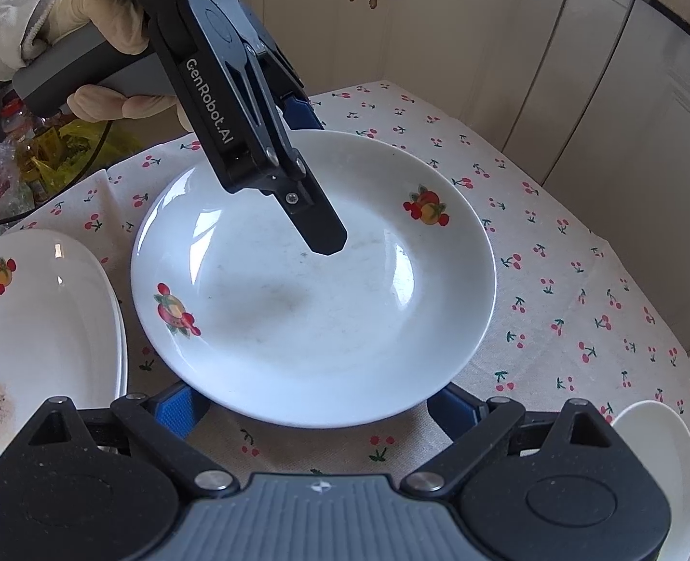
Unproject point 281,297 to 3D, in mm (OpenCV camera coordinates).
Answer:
(-29, 8, 163)

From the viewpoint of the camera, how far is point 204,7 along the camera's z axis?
97 millimetres

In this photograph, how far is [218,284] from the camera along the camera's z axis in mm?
160

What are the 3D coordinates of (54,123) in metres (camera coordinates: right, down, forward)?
(-0.976, -0.555, 0.837)

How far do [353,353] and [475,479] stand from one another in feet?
0.33

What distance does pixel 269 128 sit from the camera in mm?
122

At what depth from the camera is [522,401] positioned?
0.16 metres

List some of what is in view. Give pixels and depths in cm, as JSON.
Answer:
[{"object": "fruit-print plate", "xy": [314, 276], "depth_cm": 17.4}]

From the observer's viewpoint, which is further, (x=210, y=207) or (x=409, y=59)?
(x=409, y=59)

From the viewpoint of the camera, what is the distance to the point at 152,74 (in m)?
0.14

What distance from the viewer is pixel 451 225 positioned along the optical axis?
177mm

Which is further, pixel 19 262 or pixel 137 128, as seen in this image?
pixel 137 128

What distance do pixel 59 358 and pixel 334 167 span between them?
7.43 inches

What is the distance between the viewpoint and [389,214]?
7.68 inches

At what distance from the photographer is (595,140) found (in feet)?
1.25

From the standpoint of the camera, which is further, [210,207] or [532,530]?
[210,207]

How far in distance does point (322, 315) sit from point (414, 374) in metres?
0.05
